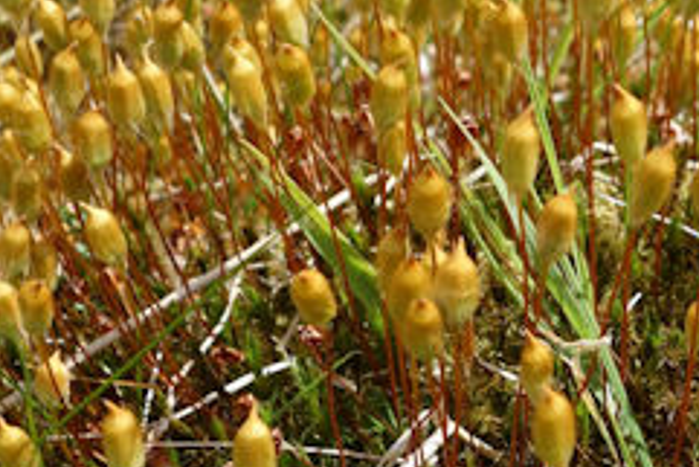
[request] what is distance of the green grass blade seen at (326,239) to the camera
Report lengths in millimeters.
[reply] Roughly 143 millimetres
